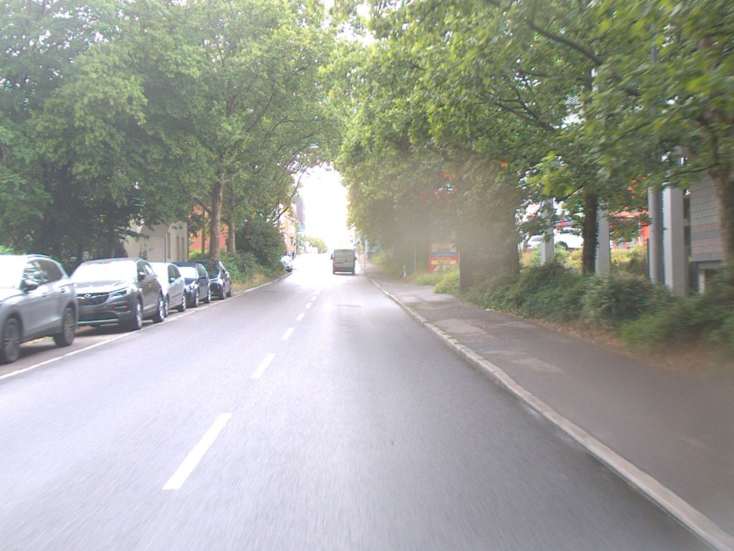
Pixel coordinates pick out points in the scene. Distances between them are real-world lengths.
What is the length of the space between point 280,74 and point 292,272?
36897mm

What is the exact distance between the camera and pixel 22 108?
38.4 meters

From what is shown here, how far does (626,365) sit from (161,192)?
2873cm

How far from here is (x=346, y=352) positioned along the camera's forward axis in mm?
15548

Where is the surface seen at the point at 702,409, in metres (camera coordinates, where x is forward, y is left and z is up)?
(8.80, -3.27, -1.23)

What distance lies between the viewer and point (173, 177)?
125 feet

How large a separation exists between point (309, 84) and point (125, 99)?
11262 millimetres

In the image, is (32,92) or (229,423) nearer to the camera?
(229,423)

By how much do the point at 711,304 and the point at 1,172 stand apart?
2795 cm

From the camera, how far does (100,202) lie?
125 ft

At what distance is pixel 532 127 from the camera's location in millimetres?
23603

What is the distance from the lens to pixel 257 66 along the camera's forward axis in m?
39.0

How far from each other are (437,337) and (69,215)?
25362 mm

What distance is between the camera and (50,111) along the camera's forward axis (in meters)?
34.8

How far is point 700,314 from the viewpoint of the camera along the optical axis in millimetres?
12151

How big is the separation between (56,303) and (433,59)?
8347mm

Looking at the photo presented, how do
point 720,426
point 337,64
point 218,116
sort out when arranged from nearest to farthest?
point 720,426, point 337,64, point 218,116

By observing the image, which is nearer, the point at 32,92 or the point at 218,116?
the point at 32,92

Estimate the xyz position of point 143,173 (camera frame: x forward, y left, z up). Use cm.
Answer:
(3741, 928, 404)

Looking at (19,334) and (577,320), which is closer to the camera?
(19,334)

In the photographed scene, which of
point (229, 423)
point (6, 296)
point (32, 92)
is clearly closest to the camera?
point (229, 423)

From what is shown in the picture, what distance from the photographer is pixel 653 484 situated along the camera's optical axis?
6.33 m

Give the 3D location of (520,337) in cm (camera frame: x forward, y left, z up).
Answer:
(1724, -292, -113)
